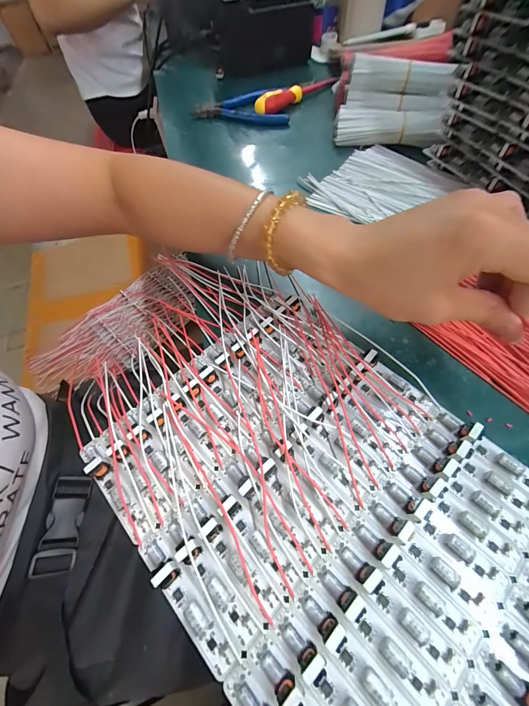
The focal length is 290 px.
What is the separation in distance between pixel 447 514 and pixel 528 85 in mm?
310

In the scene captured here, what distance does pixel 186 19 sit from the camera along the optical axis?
63.1cm

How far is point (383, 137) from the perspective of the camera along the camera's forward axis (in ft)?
1.14

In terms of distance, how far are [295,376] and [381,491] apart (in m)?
0.09

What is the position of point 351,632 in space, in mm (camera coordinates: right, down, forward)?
(43, 139, 145)

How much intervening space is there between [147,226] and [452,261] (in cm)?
23.0

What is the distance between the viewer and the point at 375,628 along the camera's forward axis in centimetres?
14.6

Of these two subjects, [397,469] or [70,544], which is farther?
[70,544]

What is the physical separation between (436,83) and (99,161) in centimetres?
36.7

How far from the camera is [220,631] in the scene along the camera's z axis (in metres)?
0.15

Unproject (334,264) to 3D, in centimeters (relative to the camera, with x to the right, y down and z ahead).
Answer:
(4.1, -5.2, 17.1)

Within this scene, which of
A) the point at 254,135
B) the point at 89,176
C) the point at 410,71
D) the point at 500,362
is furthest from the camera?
the point at 254,135

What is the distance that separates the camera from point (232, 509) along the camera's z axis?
0.16 meters

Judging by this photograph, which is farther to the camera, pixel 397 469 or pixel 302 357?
pixel 302 357

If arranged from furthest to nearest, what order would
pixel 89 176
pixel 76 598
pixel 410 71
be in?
pixel 410 71 > pixel 76 598 > pixel 89 176

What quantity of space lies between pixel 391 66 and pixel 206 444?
1.449 ft

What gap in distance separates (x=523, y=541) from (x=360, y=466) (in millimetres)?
90

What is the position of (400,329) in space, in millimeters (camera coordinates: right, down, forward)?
(108, -19, 233)

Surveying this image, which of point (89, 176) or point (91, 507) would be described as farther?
point (91, 507)

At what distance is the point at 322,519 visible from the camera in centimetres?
17.0

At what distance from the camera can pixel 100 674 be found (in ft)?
0.85

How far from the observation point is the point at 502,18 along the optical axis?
0.21 m

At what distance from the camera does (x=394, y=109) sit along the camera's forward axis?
13.65 inches
